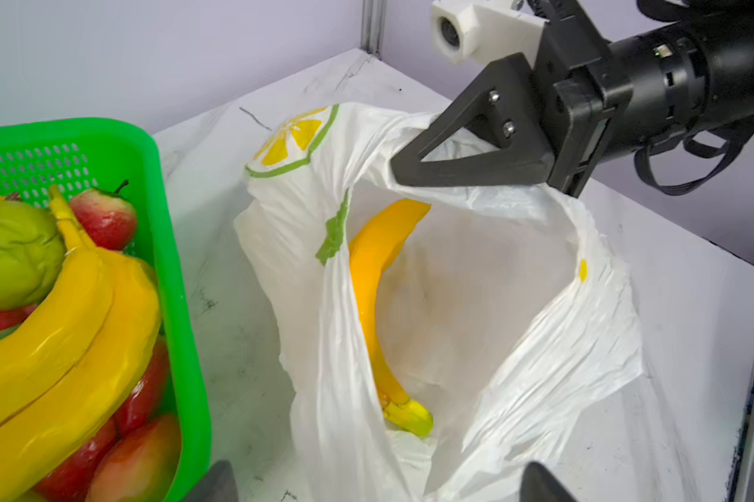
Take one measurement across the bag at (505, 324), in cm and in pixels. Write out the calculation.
True span: about 17.4 cm
Opposite edges: (290, 376), (631, 295)
Apparent span = sqrt((631 - 290)^2 + (376 - 295)^2) = 350 px
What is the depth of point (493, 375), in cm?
17.9
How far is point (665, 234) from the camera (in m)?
0.536
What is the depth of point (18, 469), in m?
0.214
